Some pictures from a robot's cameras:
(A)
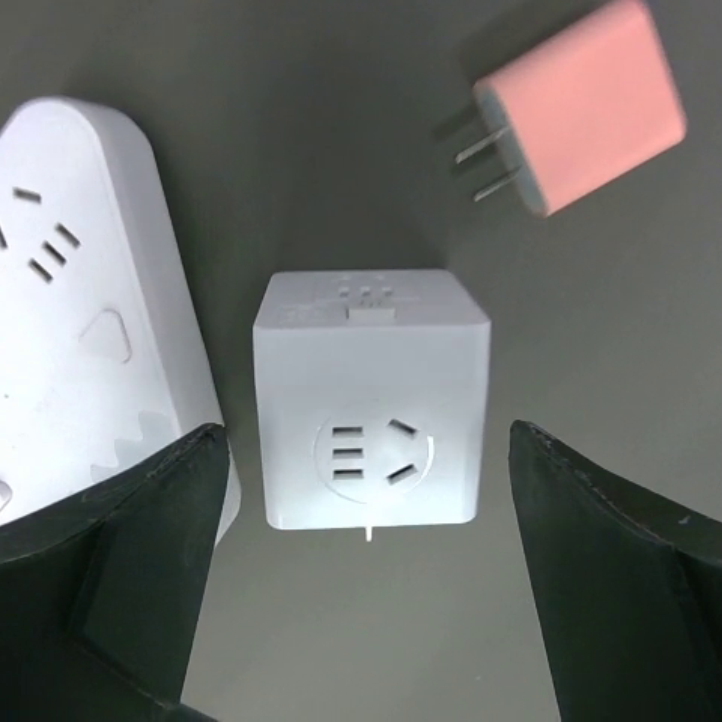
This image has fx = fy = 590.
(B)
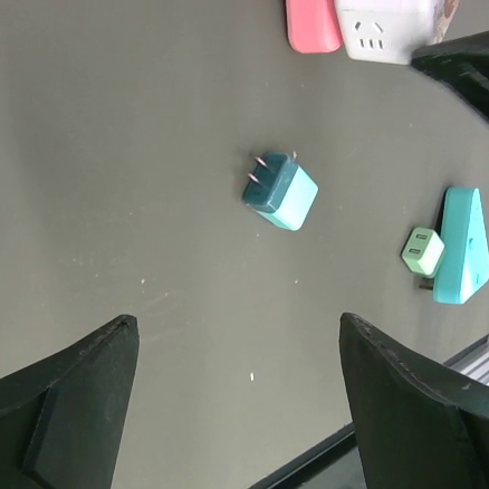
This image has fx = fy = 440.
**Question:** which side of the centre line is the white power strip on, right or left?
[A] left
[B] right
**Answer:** [B]

